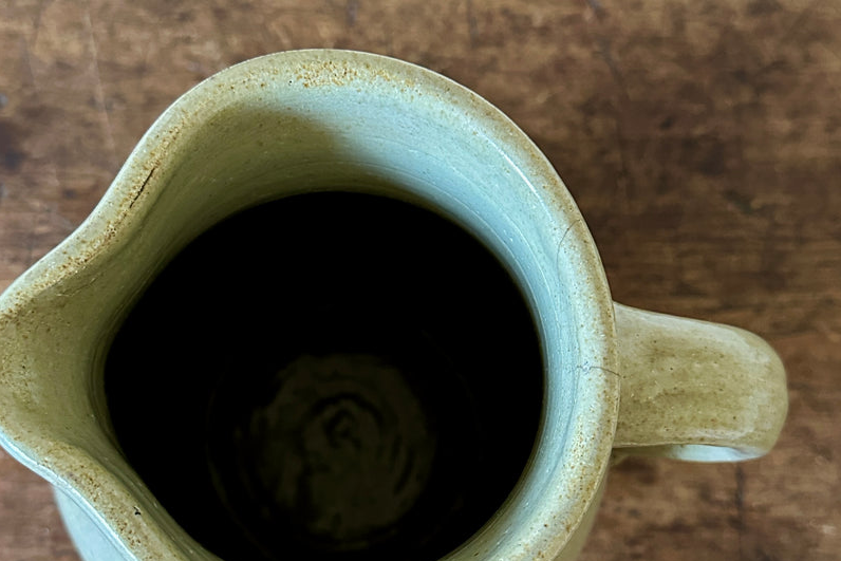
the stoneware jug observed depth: 29.9 cm
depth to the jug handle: 28.8 cm
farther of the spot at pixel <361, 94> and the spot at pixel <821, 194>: the spot at pixel <821, 194>
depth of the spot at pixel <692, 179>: 40.6 cm
